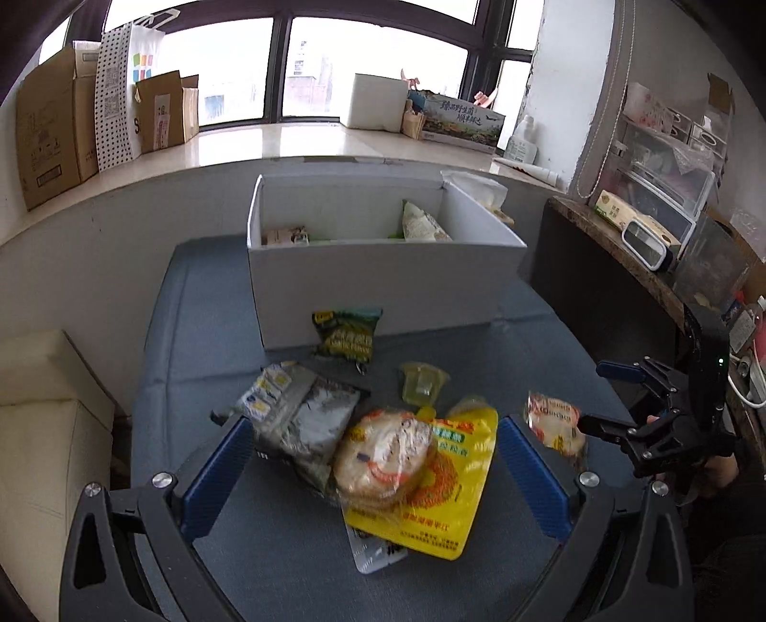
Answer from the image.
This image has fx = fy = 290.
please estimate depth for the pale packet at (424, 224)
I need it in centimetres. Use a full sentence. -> In this image, the depth of the pale packet at (424, 224) is roughly 39.4 centimetres.
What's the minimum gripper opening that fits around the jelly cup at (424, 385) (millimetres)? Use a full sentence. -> The jelly cup at (424, 385) is roughly 38 millimetres across.
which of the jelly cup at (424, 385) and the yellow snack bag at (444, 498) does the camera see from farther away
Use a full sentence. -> Looking at the jelly cup at (424, 385) and the yellow snack bag at (444, 498), the one further back is the jelly cup.
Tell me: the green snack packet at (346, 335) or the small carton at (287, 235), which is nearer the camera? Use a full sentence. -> Comparing how far the green snack packet at (346, 335) and the small carton at (287, 235) are from the camera, the nearer is the green snack packet.
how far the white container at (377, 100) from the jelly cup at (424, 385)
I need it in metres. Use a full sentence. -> The Euclidean distance from the white container at (377, 100) to the jelly cup at (424, 385) measures 0.799 metres.
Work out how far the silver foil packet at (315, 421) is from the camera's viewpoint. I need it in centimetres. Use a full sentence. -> From the viewpoint of this photo, the silver foil packet at (315, 421) is 21.0 centimetres away.
